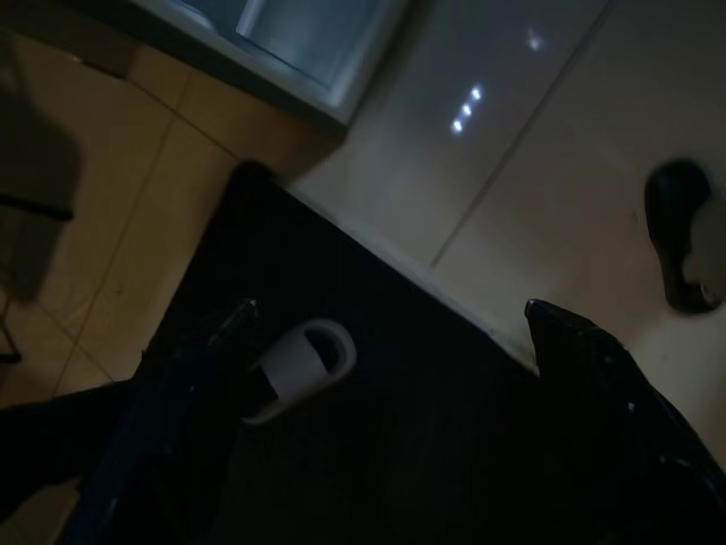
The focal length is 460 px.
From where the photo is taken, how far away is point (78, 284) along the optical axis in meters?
0.961

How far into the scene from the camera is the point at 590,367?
0.267ft

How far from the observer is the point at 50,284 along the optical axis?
0.983m

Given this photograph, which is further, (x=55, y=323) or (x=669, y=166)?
(x=55, y=323)

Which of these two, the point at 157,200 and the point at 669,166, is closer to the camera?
the point at 669,166

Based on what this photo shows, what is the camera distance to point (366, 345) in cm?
75.3

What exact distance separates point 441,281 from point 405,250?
7.5 centimetres

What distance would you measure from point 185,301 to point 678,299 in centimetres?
82.0

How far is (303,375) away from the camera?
29.22 inches

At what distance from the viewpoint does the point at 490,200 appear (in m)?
0.693

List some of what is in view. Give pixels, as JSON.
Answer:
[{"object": "dark mat", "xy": [376, 455]}]

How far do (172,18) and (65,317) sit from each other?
2.771 feet

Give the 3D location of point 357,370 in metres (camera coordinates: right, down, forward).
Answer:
(-0.015, 0.162, 0.758)

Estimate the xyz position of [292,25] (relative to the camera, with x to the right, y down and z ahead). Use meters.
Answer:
(-0.082, -0.268, 0.503)

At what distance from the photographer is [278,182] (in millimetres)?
800

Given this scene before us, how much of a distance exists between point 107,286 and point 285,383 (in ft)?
1.533

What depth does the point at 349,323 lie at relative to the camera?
761 mm
